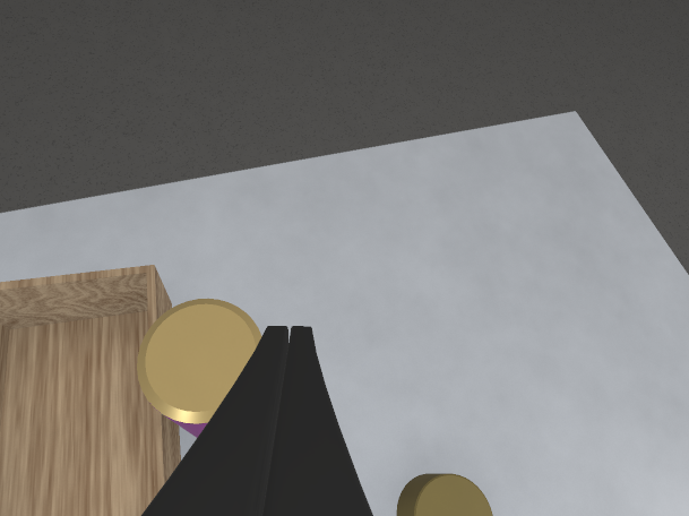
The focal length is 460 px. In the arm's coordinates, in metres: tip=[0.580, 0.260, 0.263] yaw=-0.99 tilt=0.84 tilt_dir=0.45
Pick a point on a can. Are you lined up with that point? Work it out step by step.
Can: pixel (195, 359)
Spot straight below the gripper: (265, 414)
Gap right in the picture ~ -0.035 m
Gap up in the picture ~ 0.007 m
Picture right, in the arm's axes = (cos(yaw), sin(yaw)) = (cos(-0.99), sin(-0.99)) = (0.549, -0.836)
Picture up, in the arm's axes = (-sin(yaw), cos(yaw)) = (0.836, 0.549)
Move = gap right * picture right + gap up * picture up = -0.035 * (0.549, -0.836) + 0.007 * (0.836, 0.549) = (-0.013, 0.033) m
Goal = tip + move = (0.580, 0.260) + (-0.013, 0.033) = (0.567, 0.293) m
Distance to move = sqrt((-0.013)**2 + 0.033**2) = 0.035 m
Lined up (within 0.02 m)? 0.035 >= 0.02, so no
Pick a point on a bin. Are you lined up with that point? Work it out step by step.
Bin: pixel (63, 396)
Spot straight below the gripper: (265, 414)
Gap right in the picture ~ -0.130 m
Gap up in the picture ~ 0.008 m
Picture right, in the arm's axes = (cos(yaw), sin(yaw)) = (cos(-0.99), sin(-0.99)) = (0.549, -0.836)
Picture up, in the arm's axes = (-sin(yaw), cos(yaw)) = (0.836, 0.549)
Move = gap right * picture right + gap up * picture up = -0.130 * (0.549, -0.836) + 0.008 * (0.836, 0.549) = (-0.065, 0.113) m
Goal = tip + move = (0.580, 0.260) + (-0.065, 0.113) = (0.515, 0.373) m
Distance to move = sqrt((-0.065)**2 + 0.113**2) = 0.130 m
Lined up (within 0.02 m)? 0.130 >= 0.02, so no
